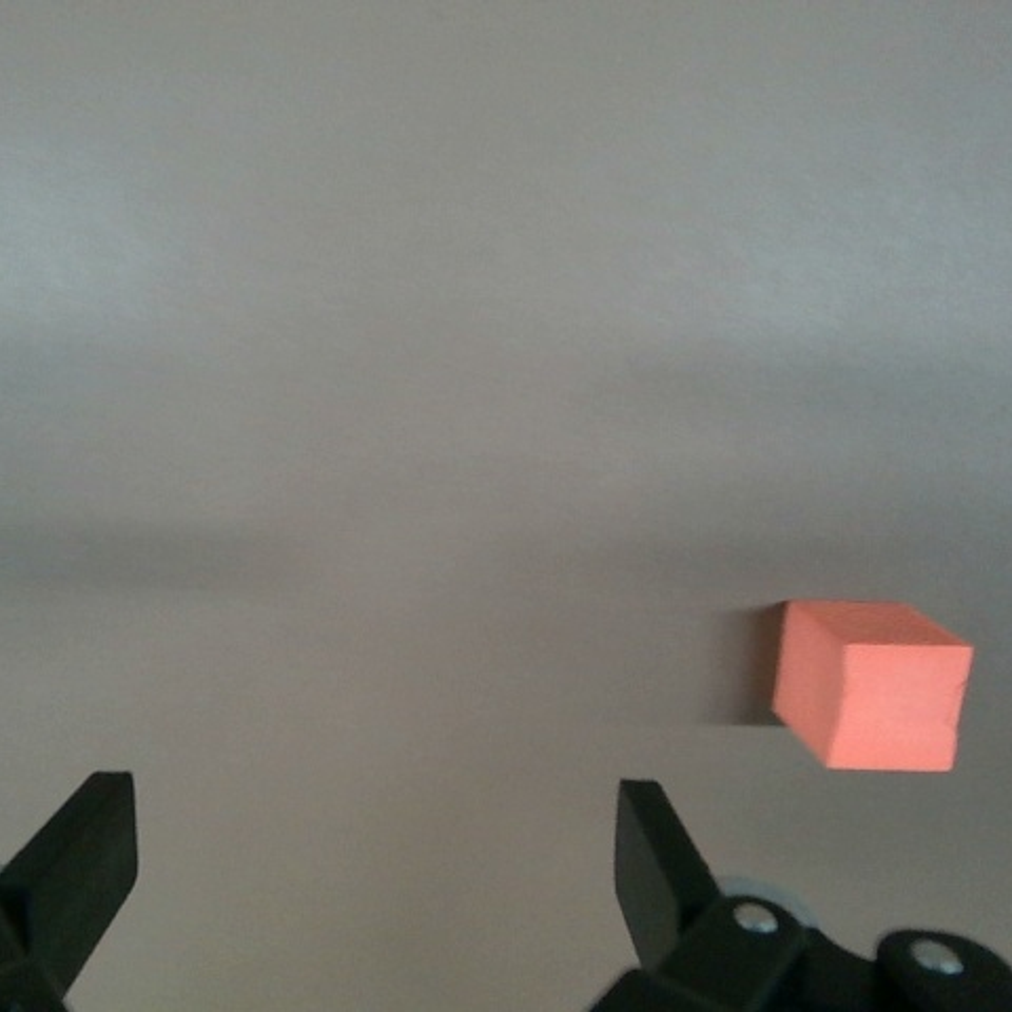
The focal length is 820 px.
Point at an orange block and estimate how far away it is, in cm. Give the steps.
Position in the image: (873, 675)
Endpoints: (866, 768), (878, 604)
Size in pixels = sqrt((878 - 866)**2 + (768 - 604)**2) = 164 px
Physical size ~ 8.0 cm
Distance from the camera = focal length * physical size / size in pixels = 820 * 8.0 / 164 = 40.0 cm
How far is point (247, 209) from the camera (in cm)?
37.3
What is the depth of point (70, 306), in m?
0.385
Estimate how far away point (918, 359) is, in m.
0.387
